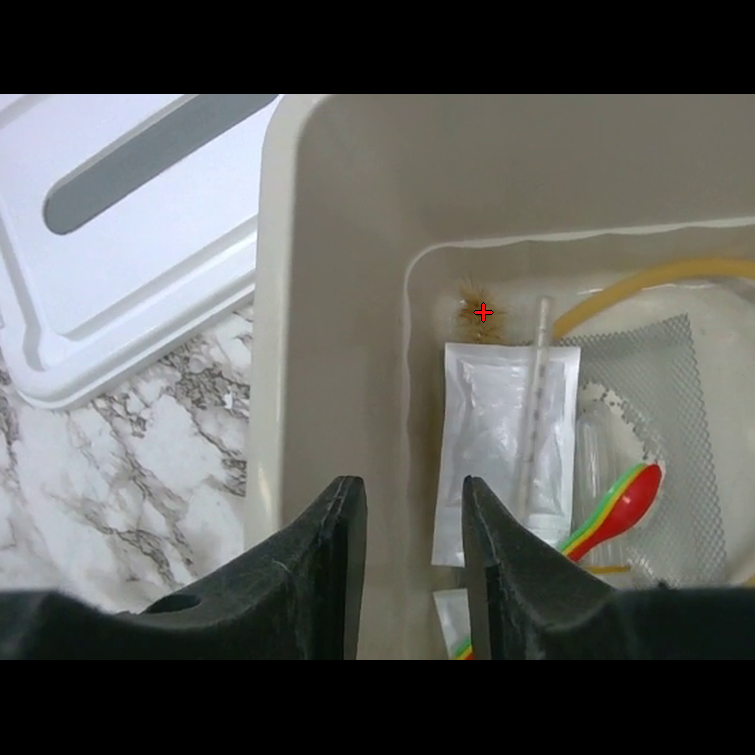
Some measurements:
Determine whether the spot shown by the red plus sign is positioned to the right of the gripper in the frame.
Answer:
Yes.
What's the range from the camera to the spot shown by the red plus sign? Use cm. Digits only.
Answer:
29.0
